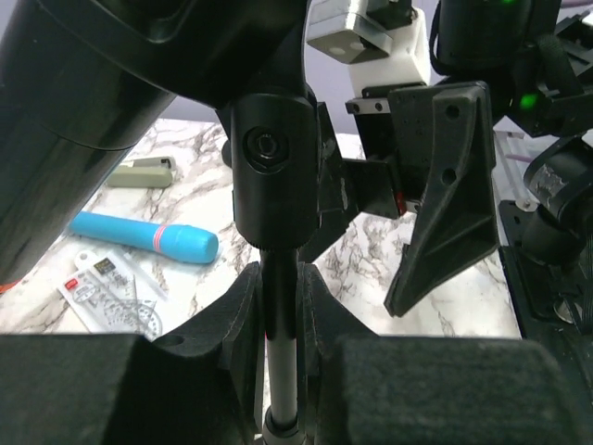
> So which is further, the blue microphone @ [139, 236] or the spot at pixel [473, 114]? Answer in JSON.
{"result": "blue microphone @ [139, 236]"}
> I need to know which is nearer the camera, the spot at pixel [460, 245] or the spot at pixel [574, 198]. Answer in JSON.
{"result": "spot at pixel [460, 245]"}
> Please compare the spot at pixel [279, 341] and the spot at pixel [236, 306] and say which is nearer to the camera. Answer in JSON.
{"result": "spot at pixel [236, 306]"}
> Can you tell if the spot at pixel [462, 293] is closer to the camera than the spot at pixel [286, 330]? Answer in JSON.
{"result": false}
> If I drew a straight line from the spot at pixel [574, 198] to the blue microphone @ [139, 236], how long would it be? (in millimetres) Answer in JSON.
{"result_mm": 474}
